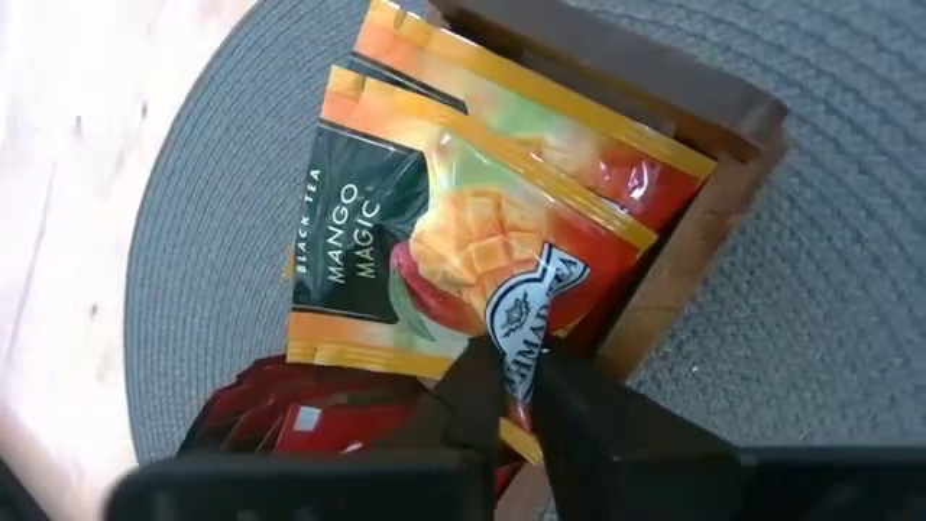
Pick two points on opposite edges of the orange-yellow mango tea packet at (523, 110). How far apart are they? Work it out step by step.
Actual size: about 7.0 cm
Opposite edges: (362, 26), (689, 198)
Size in the image = sqrt((689 - 362)^2 + (198 - 26)^2) = 369 px
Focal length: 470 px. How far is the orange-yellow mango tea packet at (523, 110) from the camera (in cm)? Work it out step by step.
Depth = focal length * actual size / size in the image = 470 * 7.0 / 369 = 8.9 cm
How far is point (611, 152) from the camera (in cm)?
8.5
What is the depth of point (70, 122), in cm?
23.0
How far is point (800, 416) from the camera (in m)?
0.129
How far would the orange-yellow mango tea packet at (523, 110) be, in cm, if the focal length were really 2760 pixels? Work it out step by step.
Depth = focal length * actual size / size in the image = 2760 * 7.0 / 369 = 52.4 cm
